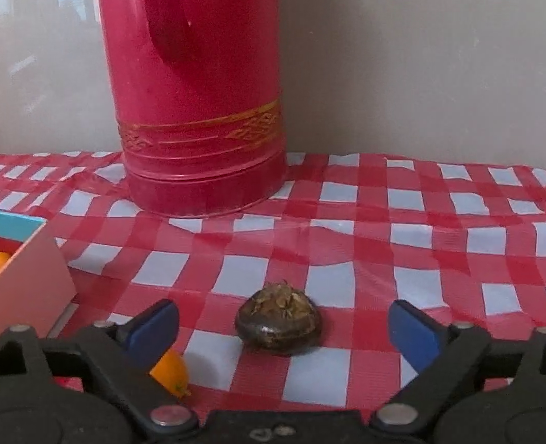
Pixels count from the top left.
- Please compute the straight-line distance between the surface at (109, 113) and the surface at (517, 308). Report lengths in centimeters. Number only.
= 46.9
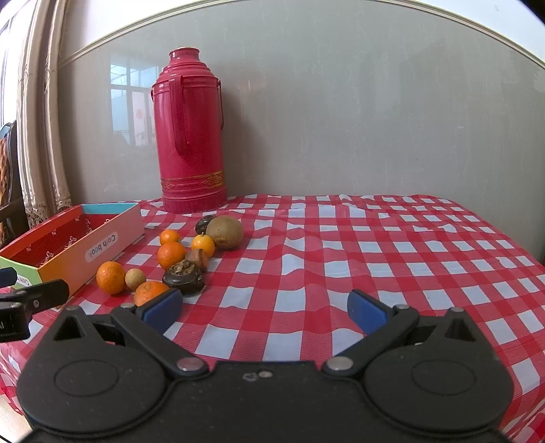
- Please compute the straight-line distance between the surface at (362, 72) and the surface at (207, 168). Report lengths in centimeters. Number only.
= 42.7
